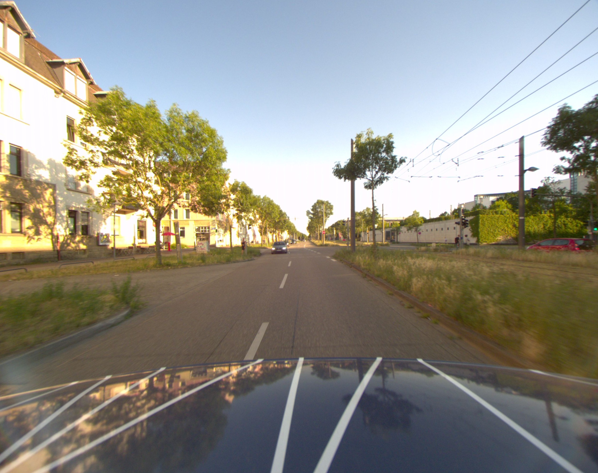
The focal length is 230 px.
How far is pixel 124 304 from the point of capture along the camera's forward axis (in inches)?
212

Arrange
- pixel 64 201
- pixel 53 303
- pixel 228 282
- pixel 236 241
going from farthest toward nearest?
pixel 236 241
pixel 64 201
pixel 228 282
pixel 53 303

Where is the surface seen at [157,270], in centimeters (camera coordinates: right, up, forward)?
(-761, -182, 1245)

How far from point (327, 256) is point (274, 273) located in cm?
931

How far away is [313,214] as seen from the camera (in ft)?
189

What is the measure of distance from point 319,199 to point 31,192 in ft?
154

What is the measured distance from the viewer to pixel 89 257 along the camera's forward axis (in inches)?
715

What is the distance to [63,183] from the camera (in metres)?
16.5

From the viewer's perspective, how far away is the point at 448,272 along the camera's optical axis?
6.45 m

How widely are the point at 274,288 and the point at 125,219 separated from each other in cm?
2086

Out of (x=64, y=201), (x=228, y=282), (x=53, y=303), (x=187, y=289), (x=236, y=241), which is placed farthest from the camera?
(x=236, y=241)

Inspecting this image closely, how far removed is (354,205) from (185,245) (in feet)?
108

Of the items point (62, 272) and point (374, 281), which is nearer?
point (374, 281)

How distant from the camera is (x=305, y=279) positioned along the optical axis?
30.1 ft

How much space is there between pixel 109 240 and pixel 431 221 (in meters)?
66.1

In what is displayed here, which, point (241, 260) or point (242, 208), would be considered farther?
point (242, 208)

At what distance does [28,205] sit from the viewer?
14238mm

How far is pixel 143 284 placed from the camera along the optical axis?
898 centimetres

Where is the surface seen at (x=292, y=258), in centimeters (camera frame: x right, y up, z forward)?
(-55, -192, 2038)

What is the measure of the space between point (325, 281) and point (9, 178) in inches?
736

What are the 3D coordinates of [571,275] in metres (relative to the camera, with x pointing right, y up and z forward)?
(9.74, -1.39, 8.06)

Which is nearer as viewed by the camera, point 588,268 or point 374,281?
point 374,281

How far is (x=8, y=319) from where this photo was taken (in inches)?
163
